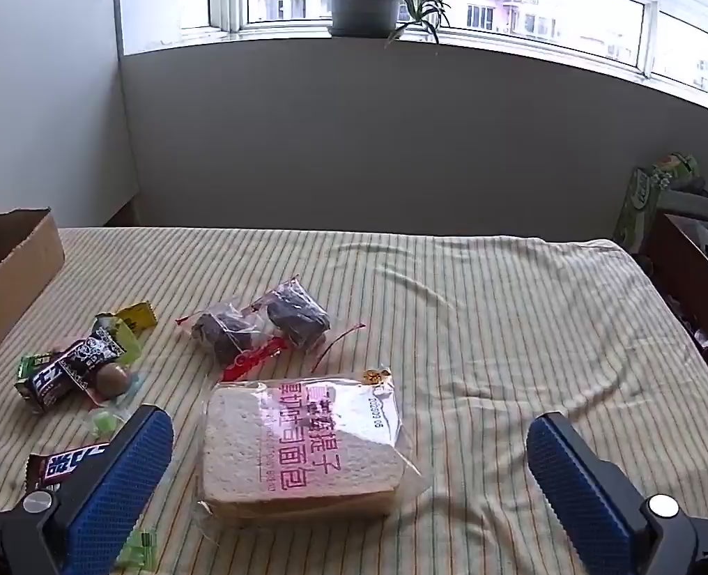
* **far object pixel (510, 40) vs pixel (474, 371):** pixel (510, 40)
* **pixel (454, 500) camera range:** 21.1 cm
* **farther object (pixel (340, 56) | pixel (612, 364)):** pixel (340, 56)
